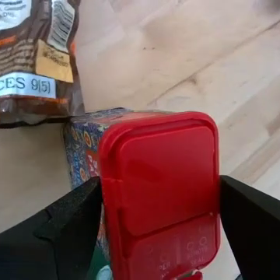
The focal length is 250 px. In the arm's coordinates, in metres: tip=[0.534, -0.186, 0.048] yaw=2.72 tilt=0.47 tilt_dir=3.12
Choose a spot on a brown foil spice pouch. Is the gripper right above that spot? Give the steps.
Brown foil spice pouch: pixel (14, 58)
Where the gripper would land: (159, 186)
Offset right in the image ≈ -0.054 m
Offset up in the image ≈ 0.055 m
Image right, in the arm's axes = (cos(yaw), sin(yaw)) = (cos(2.72), sin(2.72)) = (-0.912, 0.409)
Image up, in the arm's axes = (-sin(yaw), cos(yaw)) = (-0.409, -0.912)
Move = offset right · image right + offset up · image up = -0.054 · (-0.912, 0.409) + 0.055 · (-0.409, -0.912) = (0.027, -0.072) m
Target = tip + move = (0.534, -0.186) + (0.027, -0.072) = (0.561, -0.258) m
Distance to move = √(0.027² + (-0.072)²) = 0.077 m
Lined up (within 0.02 m)? 0.077 ≥ 0.02, so no
